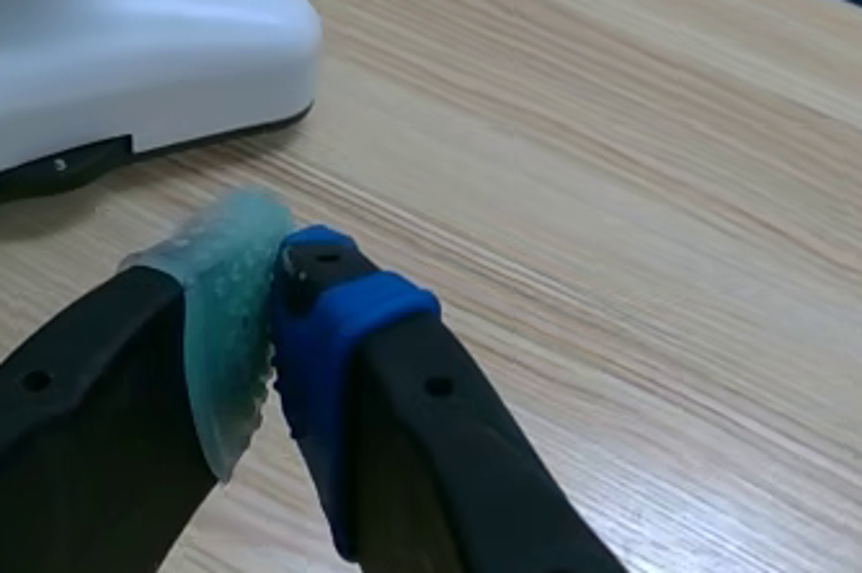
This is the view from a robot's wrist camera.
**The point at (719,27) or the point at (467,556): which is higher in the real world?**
the point at (467,556)

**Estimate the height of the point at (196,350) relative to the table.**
~5.9 inches

